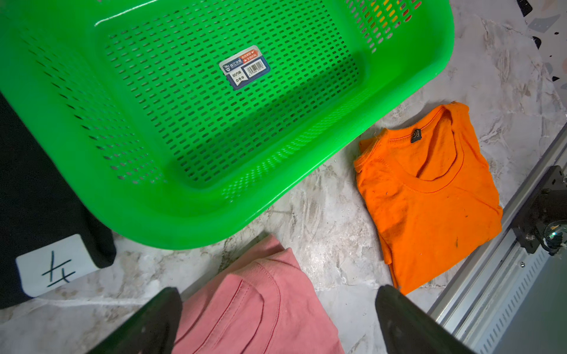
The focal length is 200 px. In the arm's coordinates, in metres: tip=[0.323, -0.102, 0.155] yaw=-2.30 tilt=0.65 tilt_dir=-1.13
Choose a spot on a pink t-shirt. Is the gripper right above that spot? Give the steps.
Pink t-shirt: pixel (257, 310)
Where the gripper would land: (245, 243)
Error right in the picture ≈ 0.010 m
Error up in the picture ≈ -0.058 m
Picture right, in the arm's axes = (cos(yaw), sin(yaw)) = (cos(-2.30), sin(-2.30)) = (-0.666, -0.746)
Picture up, in the arm's axes = (-sin(yaw), cos(yaw)) = (0.746, -0.666)
Move = error right * picture right + error up * picture up = 0.010 * (-0.666, -0.746) + (-0.058) * (0.746, -0.666) = (-0.050, 0.031) m
Goal = tip + move = (0.323, -0.102) + (-0.050, 0.031) = (0.273, -0.071) m
Distance to move = sqrt((-0.050)^2 + 0.031^2) = 0.059 m
Lined up (within 0.02 m)? 0.059 >= 0.02, so no
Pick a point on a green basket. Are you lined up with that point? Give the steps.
Green basket: pixel (178, 154)
Where the gripper would land: (245, 243)
Error right in the picture ≈ -0.073 m
Error up in the picture ≈ 0.091 m
Picture right, in the arm's axes = (cos(yaw), sin(yaw)) = (cos(-2.30), sin(-2.30)) = (-0.666, -0.746)
Picture up, in the arm's axes = (-sin(yaw), cos(yaw)) = (0.746, -0.666)
Move = error right * picture right + error up * picture up = -0.073 * (-0.666, -0.746) + 0.091 * (0.746, -0.666) = (0.117, -0.006) m
Goal = tip + move = (0.323, -0.102) + (0.117, -0.006) = (0.440, -0.108) m
Distance to move = sqrt(0.117^2 + (-0.006)^2) = 0.117 m
Lined up (within 0.02 m)? 0.117 >= 0.02, so no
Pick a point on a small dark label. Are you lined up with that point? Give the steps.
Small dark label: pixel (416, 135)
Where the gripper would land: (245, 243)
Error right in the picture ≈ 0.250 m
Error up in the picture ≈ 0.139 m
Picture right, in the arm's axes = (cos(yaw), sin(yaw)) = (cos(-2.30), sin(-2.30)) = (-0.666, -0.746)
Picture up, in the arm's axes = (-sin(yaw), cos(yaw)) = (0.746, -0.666)
Move = error right * picture right + error up * picture up = 0.250 * (-0.666, -0.746) + 0.139 * (0.746, -0.666) = (-0.063, -0.279) m
Goal = tip + move = (0.323, -0.102) + (-0.063, -0.279) = (0.260, -0.381) m
Distance to move = sqrt((-0.063)^2 + (-0.279)^2) = 0.286 m
Lined up (within 0.02 m)? 0.286 >= 0.02, so no
